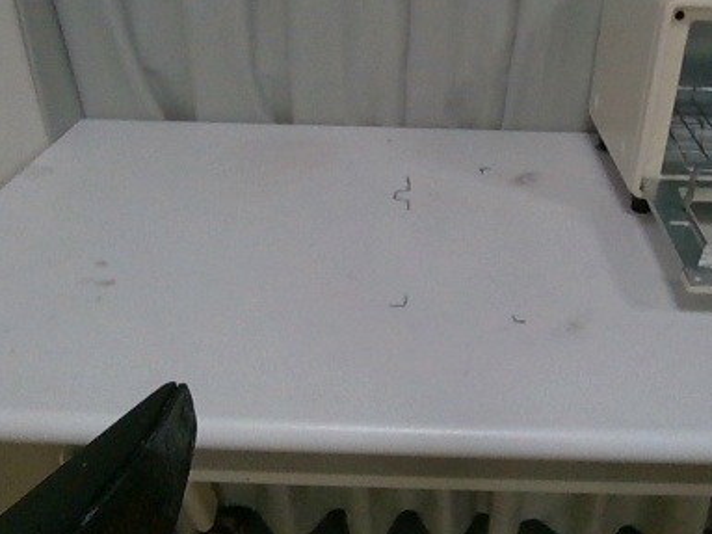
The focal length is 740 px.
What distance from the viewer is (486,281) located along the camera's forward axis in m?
0.562

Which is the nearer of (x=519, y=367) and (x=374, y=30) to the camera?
(x=519, y=367)

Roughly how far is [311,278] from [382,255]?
0.062 m

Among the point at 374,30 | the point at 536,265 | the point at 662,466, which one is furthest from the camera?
the point at 374,30

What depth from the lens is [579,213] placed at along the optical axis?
0.644 m

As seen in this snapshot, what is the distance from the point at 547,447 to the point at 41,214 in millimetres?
480

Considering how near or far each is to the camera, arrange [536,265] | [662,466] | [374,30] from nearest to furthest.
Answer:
[662,466] → [536,265] → [374,30]

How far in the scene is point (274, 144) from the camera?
77.6 cm

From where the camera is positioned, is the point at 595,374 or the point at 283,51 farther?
the point at 283,51

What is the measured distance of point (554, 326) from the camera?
51.7 centimetres

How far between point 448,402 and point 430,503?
530mm

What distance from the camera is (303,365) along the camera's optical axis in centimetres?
49.6

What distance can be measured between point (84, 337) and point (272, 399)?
0.491 feet

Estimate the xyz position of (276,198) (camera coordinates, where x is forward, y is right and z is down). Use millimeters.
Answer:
(690, -73, -64)

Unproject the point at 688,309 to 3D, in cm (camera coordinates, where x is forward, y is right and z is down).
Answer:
(52.4, 24.2, 3.1)

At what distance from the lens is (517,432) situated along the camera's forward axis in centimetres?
44.1

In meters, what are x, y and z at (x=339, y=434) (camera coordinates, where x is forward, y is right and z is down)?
(0.447, -0.009, 0.099)

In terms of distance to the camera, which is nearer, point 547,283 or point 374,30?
point 547,283

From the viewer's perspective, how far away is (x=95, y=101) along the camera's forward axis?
84.0 centimetres

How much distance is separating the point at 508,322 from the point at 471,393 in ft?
0.247

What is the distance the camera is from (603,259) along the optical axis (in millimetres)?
582

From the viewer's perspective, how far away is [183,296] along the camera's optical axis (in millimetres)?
562

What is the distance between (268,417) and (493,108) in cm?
46.7
